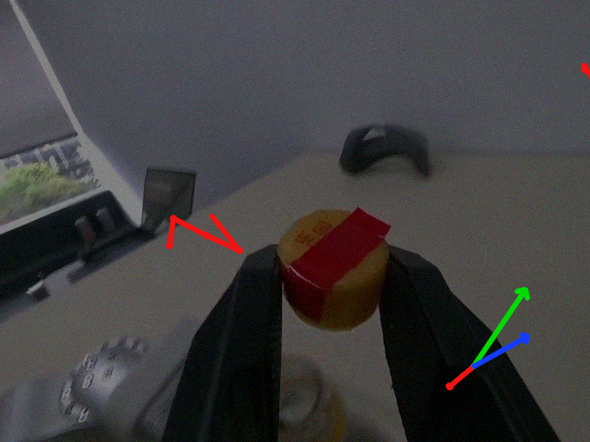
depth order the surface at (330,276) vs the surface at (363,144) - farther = The surface at (363,144)
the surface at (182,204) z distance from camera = 1063mm
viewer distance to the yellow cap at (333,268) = 82mm
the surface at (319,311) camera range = 83mm
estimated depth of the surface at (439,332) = 63mm
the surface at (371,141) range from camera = 725mm
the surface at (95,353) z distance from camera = 235mm
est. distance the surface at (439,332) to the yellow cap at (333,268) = 27mm
